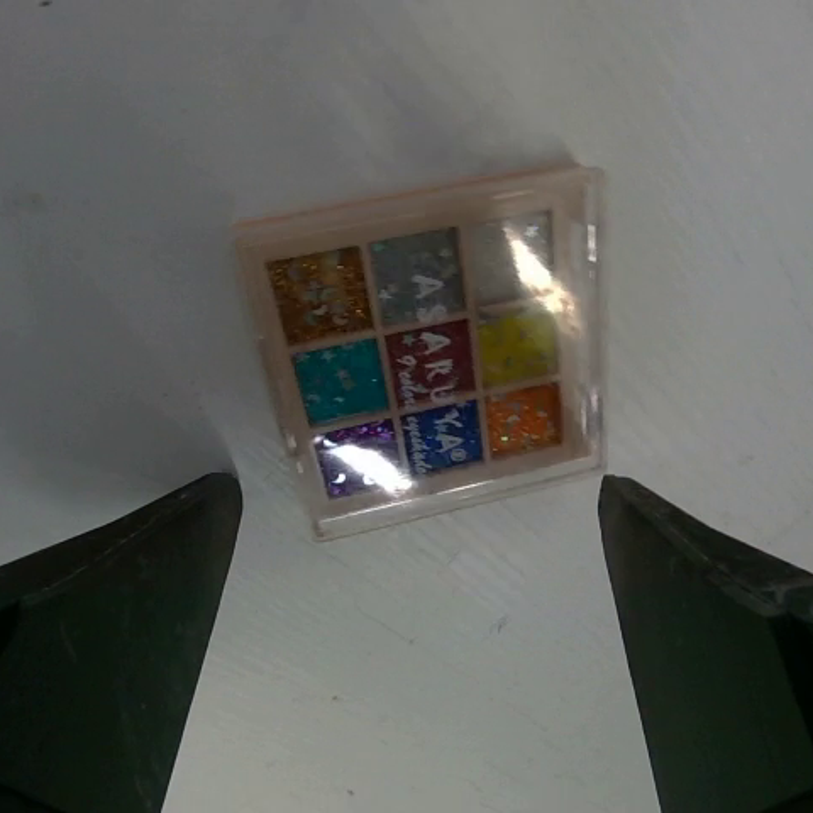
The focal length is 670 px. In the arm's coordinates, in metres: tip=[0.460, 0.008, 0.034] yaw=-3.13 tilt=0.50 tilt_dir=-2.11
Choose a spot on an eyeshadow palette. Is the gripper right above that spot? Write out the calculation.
Eyeshadow palette: pixel (427, 320)
Spot straight below the gripper: (408, 471)
Gap right in the image: about 0.004 m
Gap up in the image: about 0.037 m
Image right, in the arm's axes = (cos(yaw), sin(yaw)) = (cos(-3.13), sin(-3.13)) = (-1.000, -0.012)
Image up, in the arm's axes = (-sin(yaw), cos(yaw)) = (0.012, -1.000)
Move = gap right * image right + gap up * image up = 0.004 * (-1.000, -0.012) + 0.037 * (0.012, -1.000) = (-0.004, -0.037) m
Target = tip + move = (0.460, 0.008) + (-0.004, -0.037) = (0.456, -0.029) m
Length of the move = sqrt((-0.004)^2 + (-0.037)^2) = 0.037 m
Lined up (within 0.02 m)? 0.037 >= 0.02, so no
